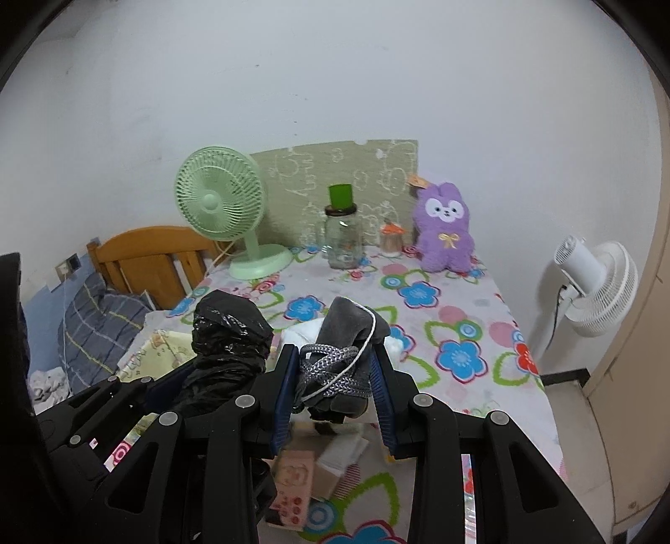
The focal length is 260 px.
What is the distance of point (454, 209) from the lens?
52.6 cm

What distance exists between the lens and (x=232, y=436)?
0.200 feet

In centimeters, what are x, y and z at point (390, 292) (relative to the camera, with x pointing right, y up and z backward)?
(11.4, -1.1, -49.9)

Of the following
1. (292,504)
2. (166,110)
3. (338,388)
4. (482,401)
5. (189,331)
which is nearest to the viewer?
(338,388)

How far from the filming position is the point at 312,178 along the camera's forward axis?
0.64 meters

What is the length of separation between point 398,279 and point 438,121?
0.41 metres

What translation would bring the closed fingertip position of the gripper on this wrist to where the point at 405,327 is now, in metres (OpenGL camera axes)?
(0.117, -0.030, -0.280)

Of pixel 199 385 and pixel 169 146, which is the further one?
pixel 169 146

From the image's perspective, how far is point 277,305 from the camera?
1.647 ft

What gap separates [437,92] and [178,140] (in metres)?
0.76

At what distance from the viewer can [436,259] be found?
52.9 cm

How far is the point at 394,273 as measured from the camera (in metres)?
0.56

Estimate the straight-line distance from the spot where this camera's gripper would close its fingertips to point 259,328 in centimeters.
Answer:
5.1

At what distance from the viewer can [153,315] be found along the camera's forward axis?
69.2cm

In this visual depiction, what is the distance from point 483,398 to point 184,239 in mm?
909

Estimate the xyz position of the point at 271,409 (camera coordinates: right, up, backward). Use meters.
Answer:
(-0.020, -0.040, -0.075)

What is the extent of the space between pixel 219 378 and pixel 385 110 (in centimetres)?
64.0

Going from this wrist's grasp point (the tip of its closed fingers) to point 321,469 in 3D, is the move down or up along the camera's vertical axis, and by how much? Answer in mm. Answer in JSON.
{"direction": "down", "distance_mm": 151}

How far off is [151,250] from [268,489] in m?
1.04

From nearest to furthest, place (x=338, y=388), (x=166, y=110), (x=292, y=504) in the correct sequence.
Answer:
(x=338, y=388) → (x=292, y=504) → (x=166, y=110)

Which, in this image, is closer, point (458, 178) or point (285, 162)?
point (458, 178)

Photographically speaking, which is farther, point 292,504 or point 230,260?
point 230,260

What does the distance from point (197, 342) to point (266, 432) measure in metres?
0.09

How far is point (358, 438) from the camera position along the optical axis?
24.4cm

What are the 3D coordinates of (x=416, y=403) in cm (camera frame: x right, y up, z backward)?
(2.7, -3.8, -7.6)

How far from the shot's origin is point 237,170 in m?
0.44

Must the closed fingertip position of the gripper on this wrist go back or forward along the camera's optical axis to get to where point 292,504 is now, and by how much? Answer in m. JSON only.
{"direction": "forward", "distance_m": 0.053}
